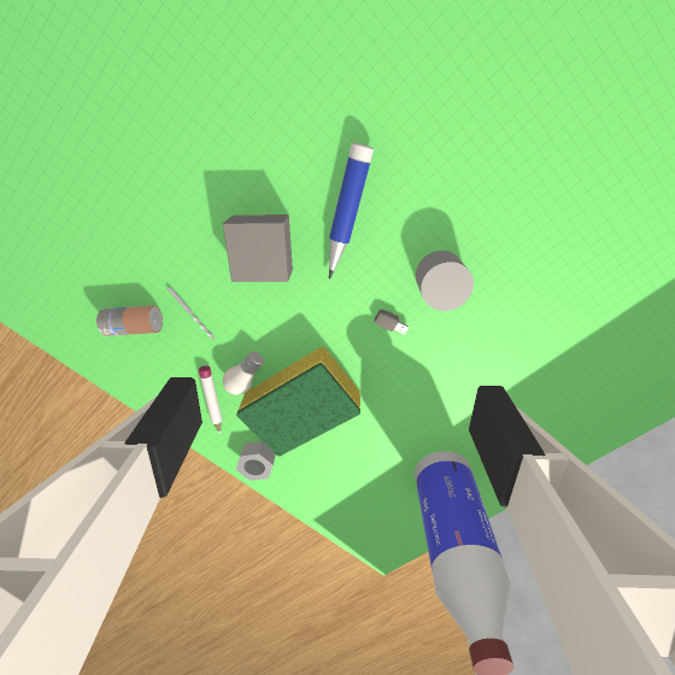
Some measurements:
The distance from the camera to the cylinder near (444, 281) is 33 cm.
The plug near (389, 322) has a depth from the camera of 37 cm.
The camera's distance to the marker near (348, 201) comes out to 32 cm.
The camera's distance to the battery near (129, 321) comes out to 36 cm.
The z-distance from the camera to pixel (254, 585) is 194 cm.
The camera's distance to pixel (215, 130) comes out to 31 cm.
